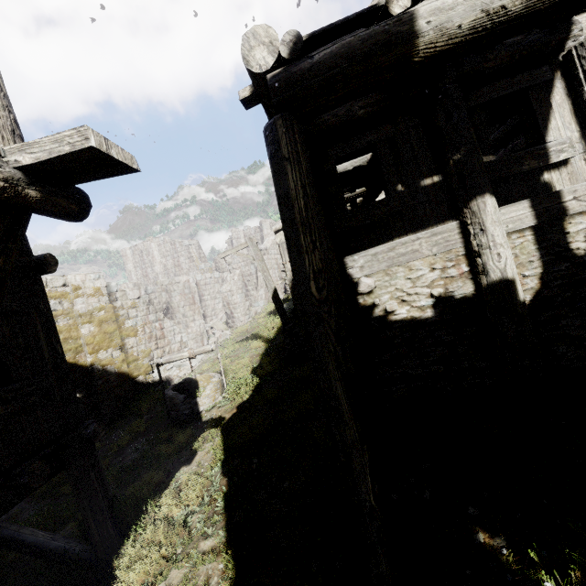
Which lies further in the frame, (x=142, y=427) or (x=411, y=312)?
(x=142, y=427)

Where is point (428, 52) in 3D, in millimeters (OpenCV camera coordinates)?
(1308, -2312, 2818)

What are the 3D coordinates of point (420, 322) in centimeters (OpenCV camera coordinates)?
(216, 50, 496)

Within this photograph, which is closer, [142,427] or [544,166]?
[544,166]

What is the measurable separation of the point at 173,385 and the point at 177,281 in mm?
14408

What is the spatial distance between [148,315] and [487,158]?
1568cm

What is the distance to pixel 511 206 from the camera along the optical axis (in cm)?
459

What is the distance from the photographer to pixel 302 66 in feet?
9.46

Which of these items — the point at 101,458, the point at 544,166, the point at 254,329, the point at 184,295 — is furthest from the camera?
the point at 254,329

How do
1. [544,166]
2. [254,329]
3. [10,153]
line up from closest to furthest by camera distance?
1. [10,153]
2. [544,166]
3. [254,329]

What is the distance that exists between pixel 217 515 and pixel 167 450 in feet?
12.7

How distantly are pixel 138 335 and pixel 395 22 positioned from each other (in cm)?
1572

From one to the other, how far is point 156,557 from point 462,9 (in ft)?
25.1

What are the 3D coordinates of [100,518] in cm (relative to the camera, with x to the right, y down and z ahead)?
(-311, 364, 473)

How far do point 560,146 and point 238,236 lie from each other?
118ft

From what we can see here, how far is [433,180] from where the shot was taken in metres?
4.79

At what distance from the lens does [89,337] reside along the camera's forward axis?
41.4 ft

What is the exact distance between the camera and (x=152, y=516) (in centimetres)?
543

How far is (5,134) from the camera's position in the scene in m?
1.98

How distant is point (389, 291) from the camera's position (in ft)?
16.5

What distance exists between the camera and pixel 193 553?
430 centimetres

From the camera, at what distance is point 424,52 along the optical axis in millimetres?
2809

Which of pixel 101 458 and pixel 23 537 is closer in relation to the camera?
pixel 23 537
